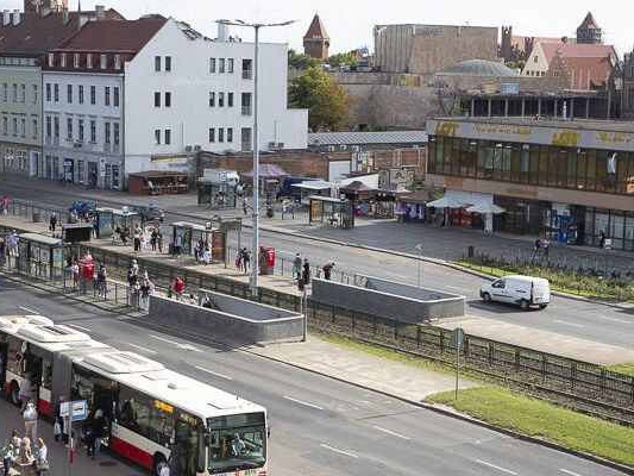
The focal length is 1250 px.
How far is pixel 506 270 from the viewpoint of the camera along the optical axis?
6646cm

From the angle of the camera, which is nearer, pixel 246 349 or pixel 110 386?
pixel 110 386

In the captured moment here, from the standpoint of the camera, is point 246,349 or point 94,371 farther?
point 246,349

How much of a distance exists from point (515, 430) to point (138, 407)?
35.2 ft

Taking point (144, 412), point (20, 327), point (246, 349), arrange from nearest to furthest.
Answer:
1. point (144, 412)
2. point (20, 327)
3. point (246, 349)

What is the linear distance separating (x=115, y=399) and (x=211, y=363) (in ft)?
37.0

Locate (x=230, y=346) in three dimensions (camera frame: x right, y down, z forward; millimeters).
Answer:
(-3190, 4003, 46104)

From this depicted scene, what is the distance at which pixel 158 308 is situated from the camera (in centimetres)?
5089

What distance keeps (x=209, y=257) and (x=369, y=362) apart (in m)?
24.4

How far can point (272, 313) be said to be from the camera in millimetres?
48202

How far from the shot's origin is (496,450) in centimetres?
3318

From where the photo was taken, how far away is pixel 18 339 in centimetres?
3682

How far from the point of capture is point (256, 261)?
175 ft

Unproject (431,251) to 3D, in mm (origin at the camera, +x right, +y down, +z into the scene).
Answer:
(6814, 817, 74348)

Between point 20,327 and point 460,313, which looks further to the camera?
point 460,313

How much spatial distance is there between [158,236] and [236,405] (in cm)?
4255

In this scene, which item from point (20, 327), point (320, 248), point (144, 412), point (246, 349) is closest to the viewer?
point (144, 412)

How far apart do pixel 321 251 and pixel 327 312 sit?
69.7ft

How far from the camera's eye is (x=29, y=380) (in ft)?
118

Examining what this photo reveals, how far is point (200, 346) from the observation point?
151ft

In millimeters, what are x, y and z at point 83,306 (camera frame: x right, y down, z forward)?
(-9977, 2930, 53948)

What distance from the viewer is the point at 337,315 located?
51.0m

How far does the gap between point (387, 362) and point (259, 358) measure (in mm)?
4517
